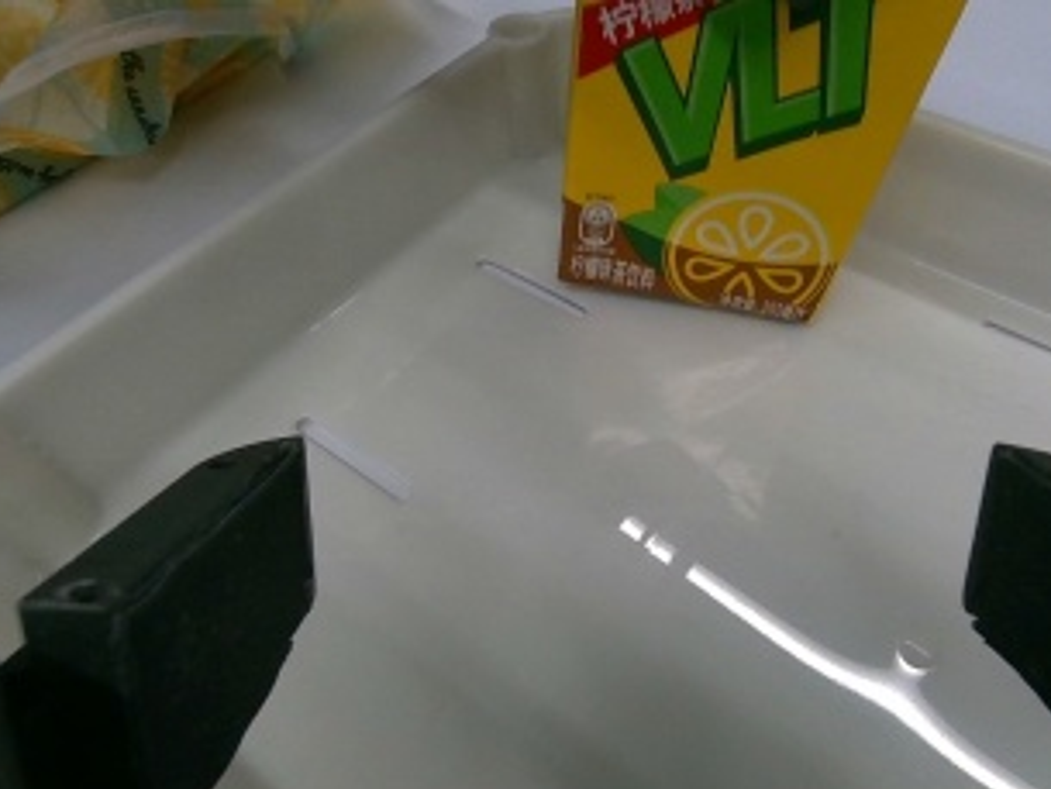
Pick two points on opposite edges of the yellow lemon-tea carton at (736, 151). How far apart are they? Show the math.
Real size ≈ 6.4 cm
Edges: (570, 141), (890, 161)
Size in pixels = sqrt((890 - 570)^2 + (161 - 141)^2) = 321 px
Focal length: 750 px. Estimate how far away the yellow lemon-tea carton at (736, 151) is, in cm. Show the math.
Depth = focal length * real size / size in pixels = 750 * 6.4 / 321 = 15.0 cm
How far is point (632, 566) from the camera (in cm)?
14.9
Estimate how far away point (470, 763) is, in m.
0.13
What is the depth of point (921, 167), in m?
0.18
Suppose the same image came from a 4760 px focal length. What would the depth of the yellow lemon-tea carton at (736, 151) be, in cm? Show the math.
Depth = focal length * real size / size in pixels = 4760 * 6.4 / 321 = 94.9 cm
